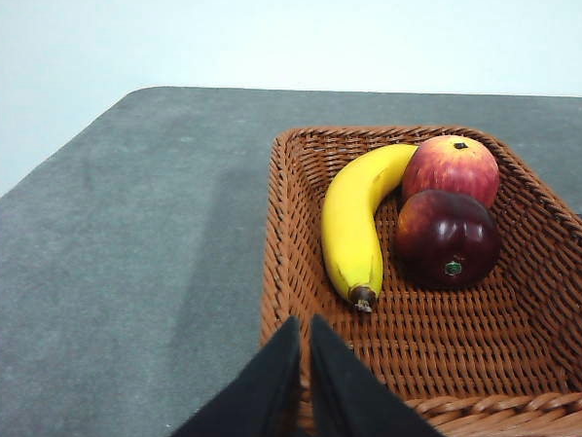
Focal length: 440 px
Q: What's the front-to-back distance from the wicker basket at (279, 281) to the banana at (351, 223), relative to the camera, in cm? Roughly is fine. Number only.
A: 7
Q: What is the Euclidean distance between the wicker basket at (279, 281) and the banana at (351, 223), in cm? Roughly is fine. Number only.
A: 9
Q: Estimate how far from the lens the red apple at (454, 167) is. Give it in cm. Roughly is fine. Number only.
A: 31
